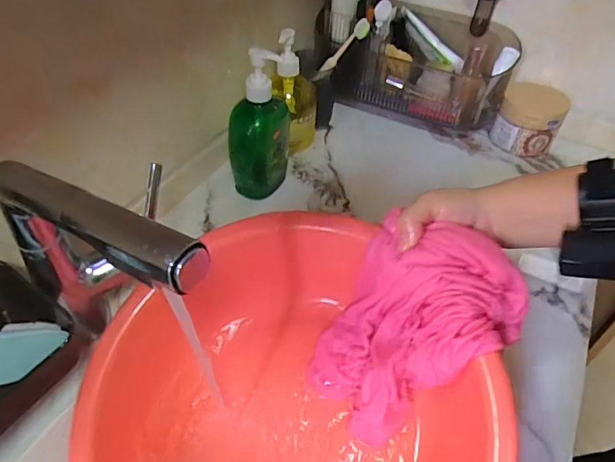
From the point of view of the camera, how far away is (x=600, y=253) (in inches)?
14.02

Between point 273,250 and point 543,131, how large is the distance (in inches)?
18.43

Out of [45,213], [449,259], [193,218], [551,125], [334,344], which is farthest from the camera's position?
[551,125]

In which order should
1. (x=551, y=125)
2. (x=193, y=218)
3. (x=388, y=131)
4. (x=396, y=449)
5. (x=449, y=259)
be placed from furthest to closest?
(x=388, y=131) > (x=551, y=125) > (x=193, y=218) > (x=396, y=449) > (x=449, y=259)

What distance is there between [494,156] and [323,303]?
39.7 centimetres

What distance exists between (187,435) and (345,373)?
0.570 feet

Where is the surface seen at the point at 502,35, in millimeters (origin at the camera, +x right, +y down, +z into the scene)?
(305, -305, 721)

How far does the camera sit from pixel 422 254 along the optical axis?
400mm

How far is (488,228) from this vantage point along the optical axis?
1.356 feet

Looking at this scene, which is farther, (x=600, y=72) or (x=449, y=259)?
(x=600, y=72)

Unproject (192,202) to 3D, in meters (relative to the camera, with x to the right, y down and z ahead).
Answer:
(-0.153, -0.038, 0.614)

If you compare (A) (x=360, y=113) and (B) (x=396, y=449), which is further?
(A) (x=360, y=113)

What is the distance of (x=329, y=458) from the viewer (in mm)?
452

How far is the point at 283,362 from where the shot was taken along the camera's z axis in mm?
525

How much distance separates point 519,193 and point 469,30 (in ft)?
1.443

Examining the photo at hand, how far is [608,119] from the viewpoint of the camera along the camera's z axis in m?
0.723

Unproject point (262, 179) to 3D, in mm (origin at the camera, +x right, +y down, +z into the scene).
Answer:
(-60, -68, 611)

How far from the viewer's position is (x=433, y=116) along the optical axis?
74.0 cm

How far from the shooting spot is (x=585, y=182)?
15.03 inches

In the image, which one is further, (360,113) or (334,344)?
(360,113)

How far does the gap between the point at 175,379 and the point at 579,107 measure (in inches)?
27.63

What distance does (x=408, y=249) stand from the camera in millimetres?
415

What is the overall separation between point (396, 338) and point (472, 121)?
40.4 centimetres
